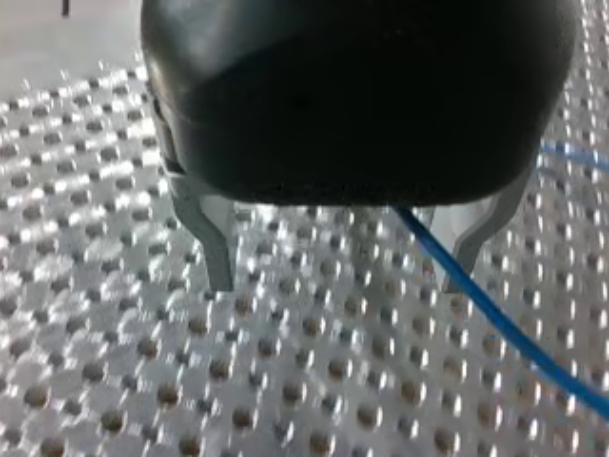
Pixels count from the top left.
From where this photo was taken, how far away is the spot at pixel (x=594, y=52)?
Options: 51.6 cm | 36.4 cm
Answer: 36.4 cm
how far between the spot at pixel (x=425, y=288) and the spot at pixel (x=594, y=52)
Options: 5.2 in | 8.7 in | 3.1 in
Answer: 8.7 in
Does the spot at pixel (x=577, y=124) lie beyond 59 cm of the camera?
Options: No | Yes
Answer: No
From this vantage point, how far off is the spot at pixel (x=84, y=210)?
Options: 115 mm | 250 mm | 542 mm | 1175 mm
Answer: 250 mm
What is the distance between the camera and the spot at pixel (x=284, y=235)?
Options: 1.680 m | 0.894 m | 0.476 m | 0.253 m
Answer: 0.253 m
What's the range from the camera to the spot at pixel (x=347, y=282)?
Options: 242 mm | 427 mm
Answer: 242 mm
